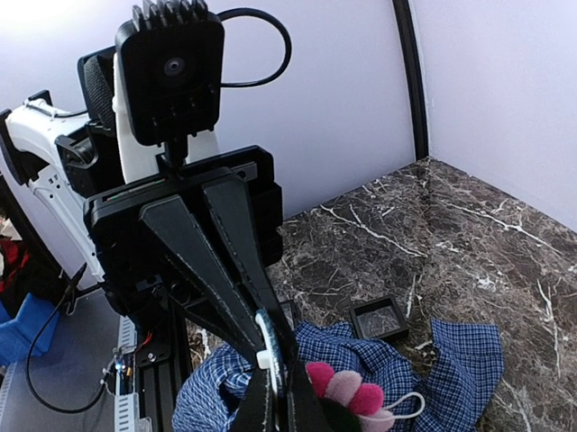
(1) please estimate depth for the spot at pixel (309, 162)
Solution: approximately 71.1 cm
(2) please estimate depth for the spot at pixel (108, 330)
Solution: approximately 53.3 cm
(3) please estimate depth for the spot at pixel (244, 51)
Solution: approximately 55.5 cm
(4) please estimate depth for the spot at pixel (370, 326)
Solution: approximately 40.4 cm
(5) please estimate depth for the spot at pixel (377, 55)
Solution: approximately 64.9 cm
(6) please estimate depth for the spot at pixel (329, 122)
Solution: approximately 68.6 cm
